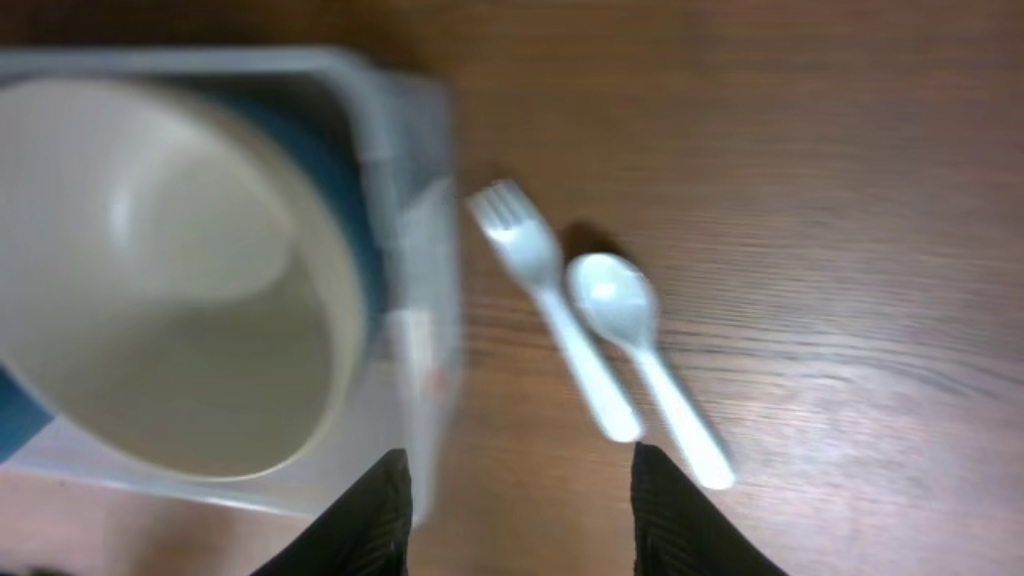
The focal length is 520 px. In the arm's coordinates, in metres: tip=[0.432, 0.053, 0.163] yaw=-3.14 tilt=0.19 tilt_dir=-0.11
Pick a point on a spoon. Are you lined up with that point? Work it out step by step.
Spoon: at (610, 287)
Where the gripper would land: (576, 219)
Error right in the picture ~ 0.019 m
Error up in the picture ~ -0.030 m
Picture right, in the arm's axes = (cos(yaw), sin(yaw)) = (cos(-3.14), sin(-3.14)) = (-1.000, -0.002)
Picture up, in the arm's axes = (-sin(yaw), cos(yaw)) = (0.002, -1.000)
Move = error right * picture right + error up * picture up = 0.019 * (-1.000, -0.002) + (-0.030) * (0.002, -1.000) = (-0.019, 0.030) m
Target = tip + move = (0.432, 0.053) + (-0.019, 0.030) = (0.413, 0.083) m
Distance to move = sqrt((-0.019)**2 + 0.030**2) = 0.036 m
Lined up (within 0.02 m)? 0.036 >= 0.02, so no
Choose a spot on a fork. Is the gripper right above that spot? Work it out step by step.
Fork: at (517, 231)
Where the gripper would land: (576, 219)
Error right in the picture ~ -0.028 m
Error up in the picture ~ -0.006 m
Picture right, in the arm's axes = (cos(yaw), sin(yaw)) = (cos(-3.14), sin(-3.14)) = (-1.000, -0.002)
Picture up, in the arm's axes = (-sin(yaw), cos(yaw)) = (0.002, -1.000)
Move = error right * picture right + error up * picture up = -0.028 * (-1.000, -0.002) + (-0.006) * (0.002, -1.000) = (0.028, 0.006) m
Target = tip + move = (0.432, 0.053) + (0.028, 0.006) = (0.460, 0.059) m
Distance to move = sqrt(0.028**2 + 0.006**2) = 0.029 m
Lined up (within 0.02 m)? 0.029 >= 0.02, so no
